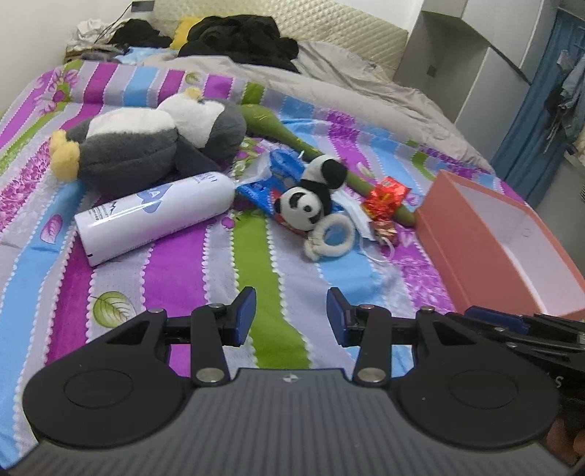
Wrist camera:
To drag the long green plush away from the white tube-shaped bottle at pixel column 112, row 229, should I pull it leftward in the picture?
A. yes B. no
B
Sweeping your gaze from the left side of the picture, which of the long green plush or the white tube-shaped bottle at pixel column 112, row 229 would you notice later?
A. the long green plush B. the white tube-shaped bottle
A
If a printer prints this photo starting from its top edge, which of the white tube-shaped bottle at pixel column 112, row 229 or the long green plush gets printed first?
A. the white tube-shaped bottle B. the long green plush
B
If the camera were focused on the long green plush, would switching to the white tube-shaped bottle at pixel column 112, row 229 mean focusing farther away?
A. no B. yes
A
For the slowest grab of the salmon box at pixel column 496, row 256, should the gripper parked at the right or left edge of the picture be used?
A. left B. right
A
